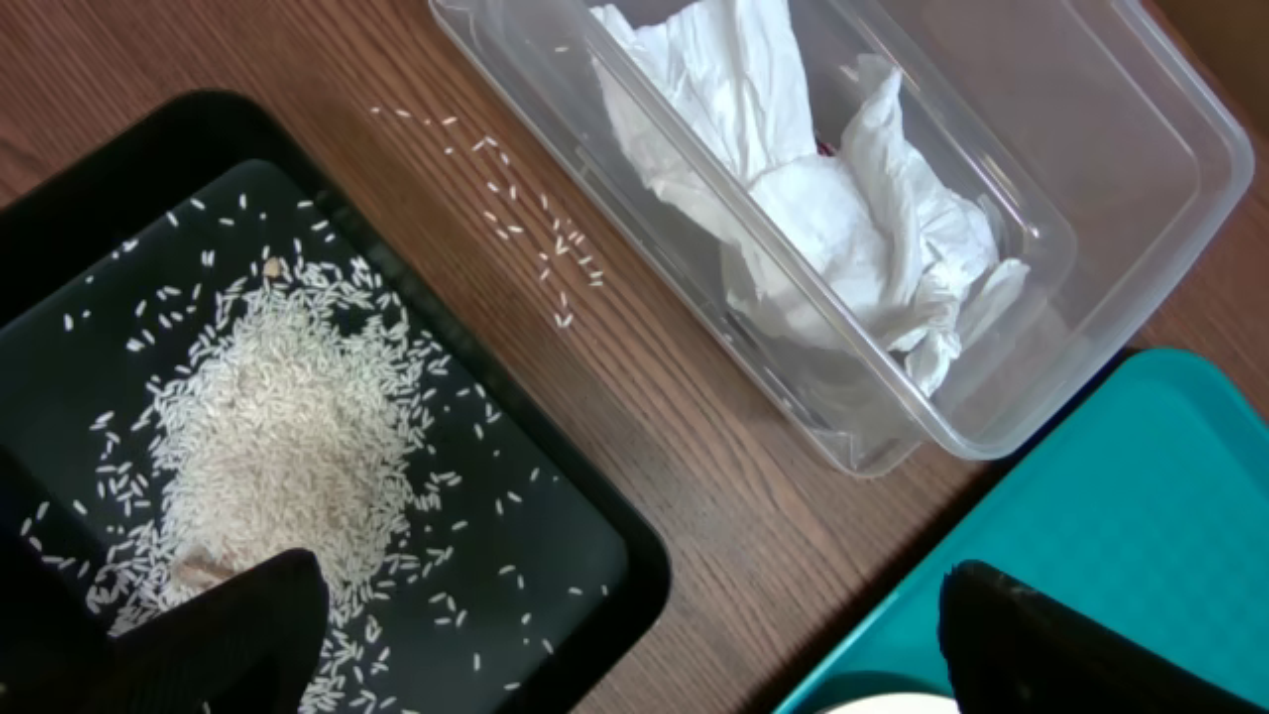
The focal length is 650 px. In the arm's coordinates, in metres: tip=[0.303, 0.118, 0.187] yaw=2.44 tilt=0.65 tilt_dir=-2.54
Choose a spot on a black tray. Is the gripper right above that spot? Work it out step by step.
Black tray: at (119, 199)
Where the gripper would land: (546, 508)
Gap right in the image ≈ -0.182 m
Gap up in the image ≈ 0.125 m
Image right, in the arm's axes = (cos(yaw), sin(yaw)) = (cos(2.44), sin(2.44)) = (-0.764, 0.645)
Image up, in the arm's axes = (-sin(yaw), cos(yaw)) = (-0.645, -0.764)
Move = gap right · image right + gap up · image up = -0.182 · (-0.764, 0.645) + 0.125 · (-0.645, -0.764) = (0.058, -0.213) m
Goal = tip + move = (0.303, 0.118) + (0.058, -0.213) = (0.361, -0.095) m
Length of the move = √(0.058² + (-0.213)²) = 0.221 m
Lined up (within 0.02 m)? 0.221 ≥ 0.02, so no
